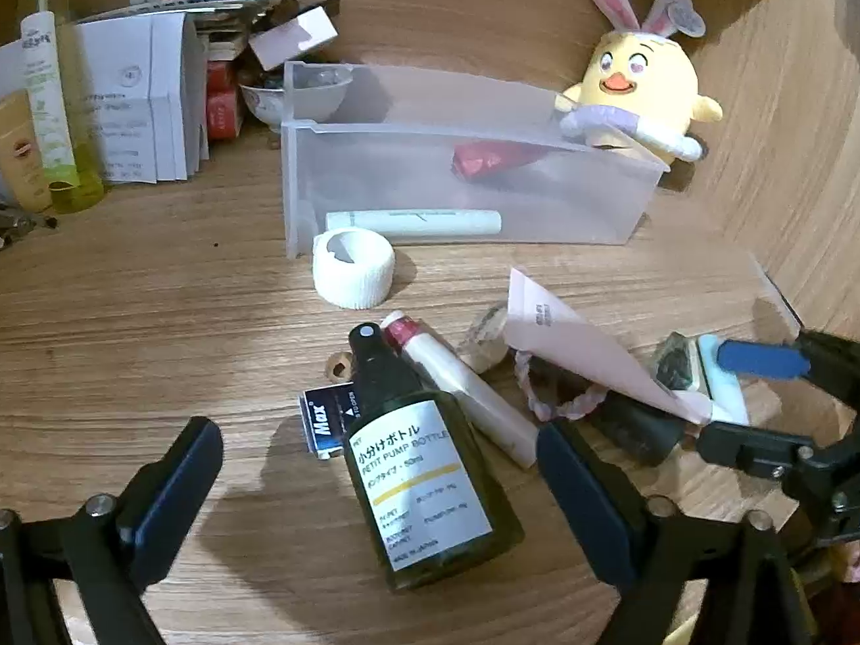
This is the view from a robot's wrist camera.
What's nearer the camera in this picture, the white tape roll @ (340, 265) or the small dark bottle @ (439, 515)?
I'd say the small dark bottle.
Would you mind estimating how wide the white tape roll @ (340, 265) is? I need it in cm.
Roughly 3.8 centimeters.
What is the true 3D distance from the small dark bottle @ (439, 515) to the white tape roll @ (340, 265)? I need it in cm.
Roughly 11.9 centimeters in a straight line.
